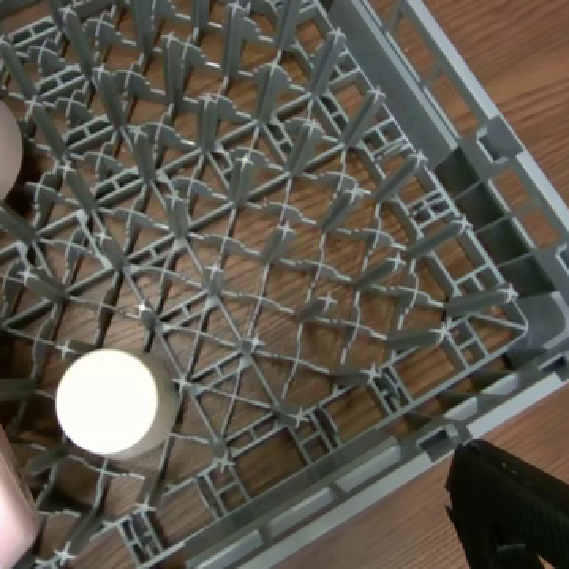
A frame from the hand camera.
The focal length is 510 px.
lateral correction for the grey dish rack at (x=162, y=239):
Left.
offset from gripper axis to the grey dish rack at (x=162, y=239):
Left 4.0 cm, then down 6.8 cm.
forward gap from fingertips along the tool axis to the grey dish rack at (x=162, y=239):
31.5 cm.
